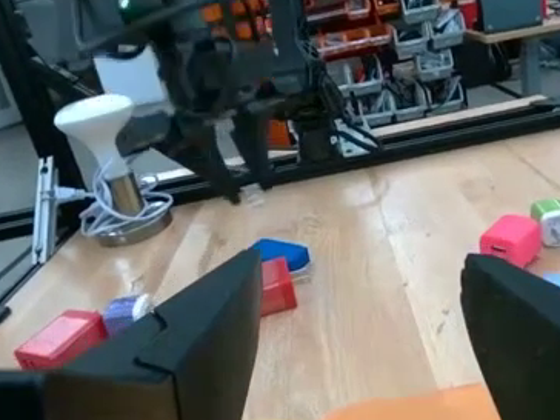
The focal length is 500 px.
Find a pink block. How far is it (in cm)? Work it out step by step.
Pixel: (513, 237)
Edge pixels: (489, 229), (541, 248)
Apparent span = sqrt((541 - 489)**2 + (248 - 229)**2) = 55 px
True span ~ 4.6 cm
Distance from the camera = focal length * true span / apparent span = 500 * 4.6 / 55 = 41.8 cm
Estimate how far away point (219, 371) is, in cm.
7.4
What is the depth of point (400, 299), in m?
0.390
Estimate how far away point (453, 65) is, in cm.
219.5
